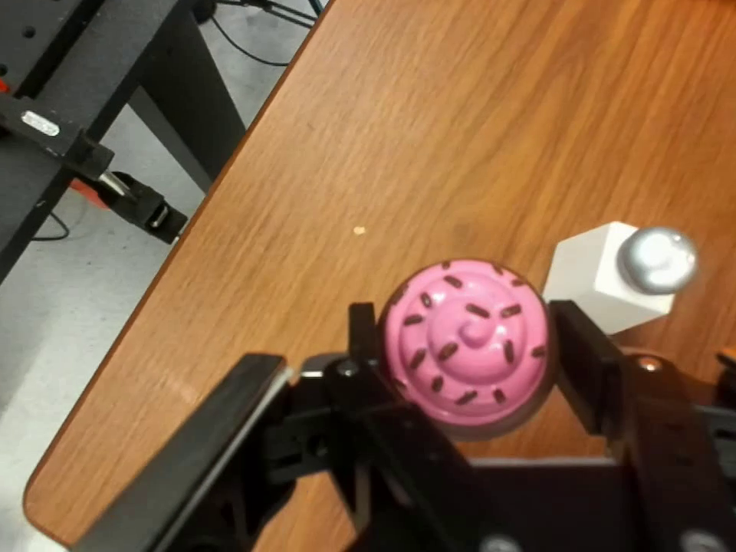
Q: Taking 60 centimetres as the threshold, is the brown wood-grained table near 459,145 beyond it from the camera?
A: no
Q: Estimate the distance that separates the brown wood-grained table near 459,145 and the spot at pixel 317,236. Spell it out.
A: eight centimetres
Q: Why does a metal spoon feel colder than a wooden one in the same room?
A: Metal conducts heat away from your hand faster than wood does.
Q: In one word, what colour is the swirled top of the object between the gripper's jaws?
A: Pink
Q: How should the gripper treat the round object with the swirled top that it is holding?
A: Grip it gently but firmly around its sides so it neither slips nor gets squashed.
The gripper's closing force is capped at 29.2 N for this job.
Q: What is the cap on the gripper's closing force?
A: 29.2 N
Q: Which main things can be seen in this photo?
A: Toy cupcake, salt or pepper shaker-like object, gripper, table
